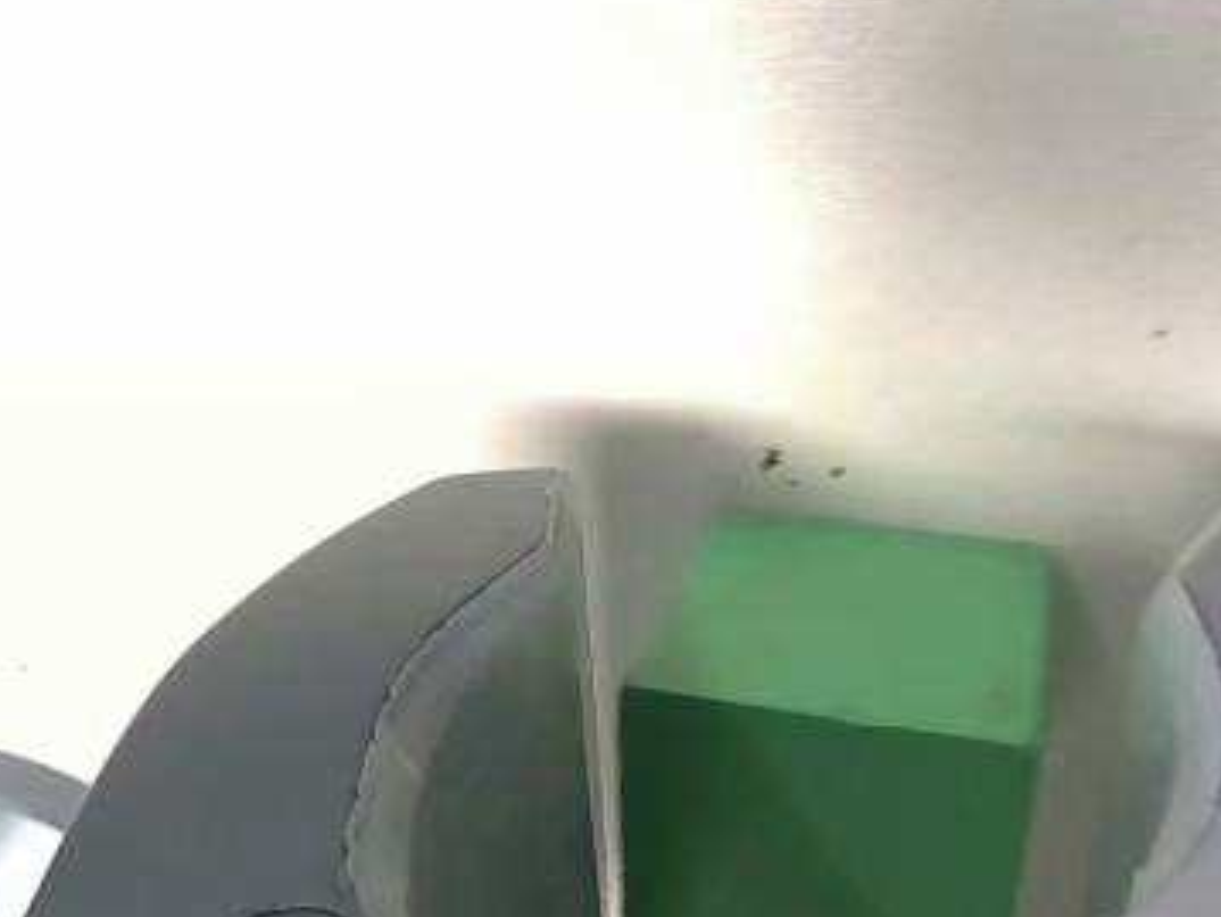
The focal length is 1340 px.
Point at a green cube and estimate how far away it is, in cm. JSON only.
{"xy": [833, 697], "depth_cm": 12.0}
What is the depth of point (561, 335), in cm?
15.8
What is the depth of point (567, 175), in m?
0.148
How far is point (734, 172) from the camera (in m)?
0.141
